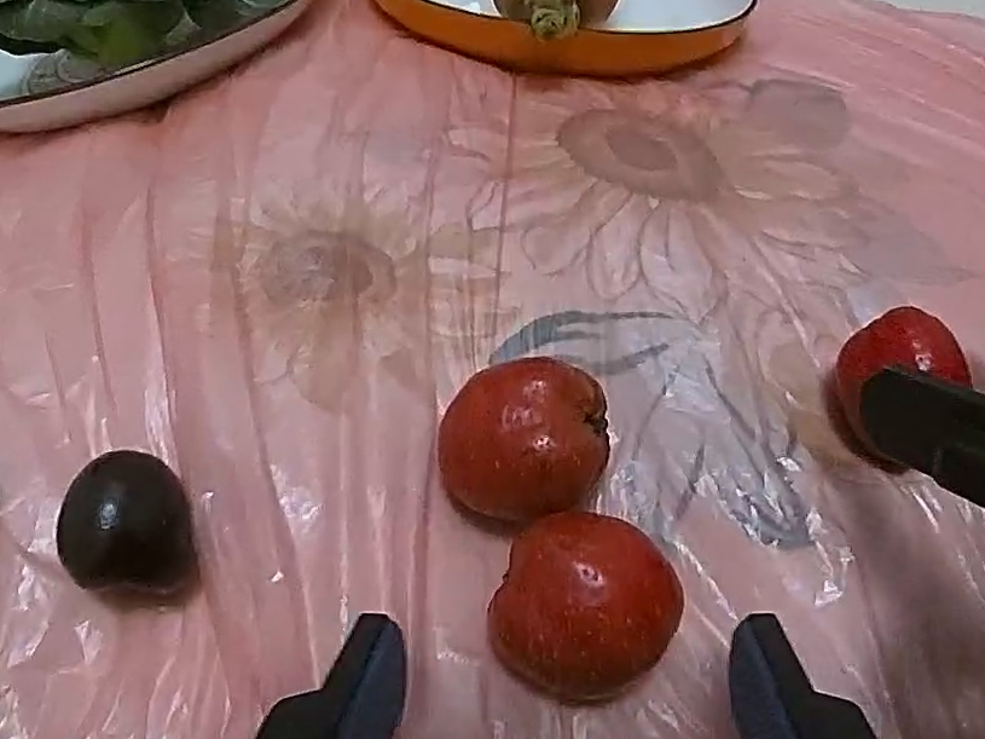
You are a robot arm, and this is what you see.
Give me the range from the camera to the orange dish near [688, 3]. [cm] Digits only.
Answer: 27.6
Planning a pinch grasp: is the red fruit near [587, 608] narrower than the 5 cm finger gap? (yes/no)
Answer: Yes.
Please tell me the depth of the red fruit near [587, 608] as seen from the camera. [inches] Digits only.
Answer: 4.8
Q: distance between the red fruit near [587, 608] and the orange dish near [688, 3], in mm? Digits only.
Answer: 270
